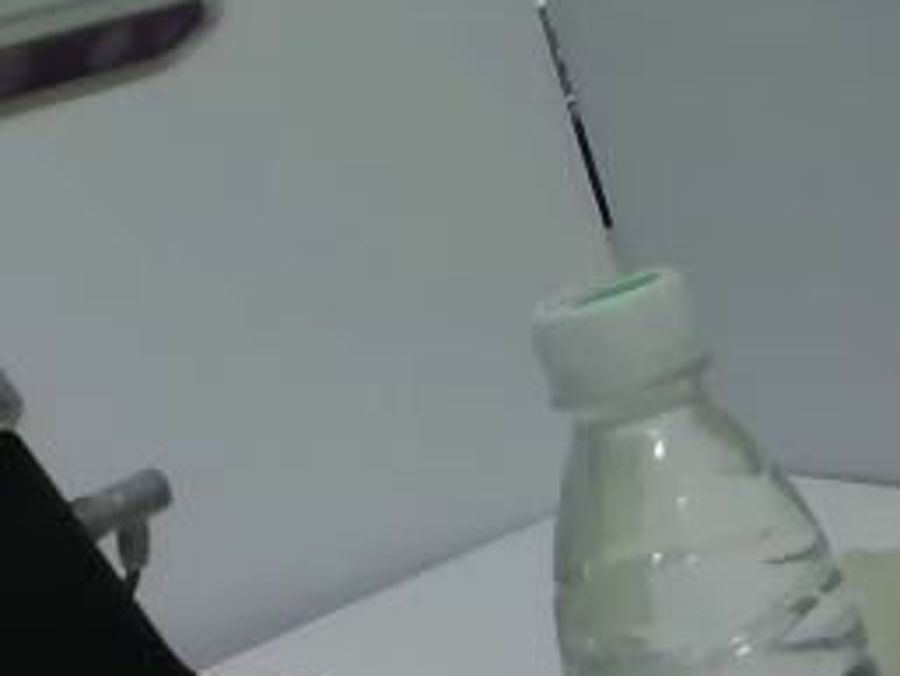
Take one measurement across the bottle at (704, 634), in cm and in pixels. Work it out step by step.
Physical size ≈ 5.8 cm
Endpoints: (564, 674), (854, 592)
Apparent size = √((854 - 564)² + (674 - 592)²) = 301 px
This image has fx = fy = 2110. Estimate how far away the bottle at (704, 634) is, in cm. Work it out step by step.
Distance from the camera = focal length × physical size / apparent size = 2110 × 5.8 / 301 = 40.7 cm
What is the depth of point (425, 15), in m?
0.965
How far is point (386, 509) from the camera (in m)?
0.946
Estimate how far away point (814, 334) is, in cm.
88.3
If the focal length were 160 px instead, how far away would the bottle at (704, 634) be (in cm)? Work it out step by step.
Distance from the camera = focal length × physical size / apparent size = 160 × 5.8 / 301 = 3.1 cm
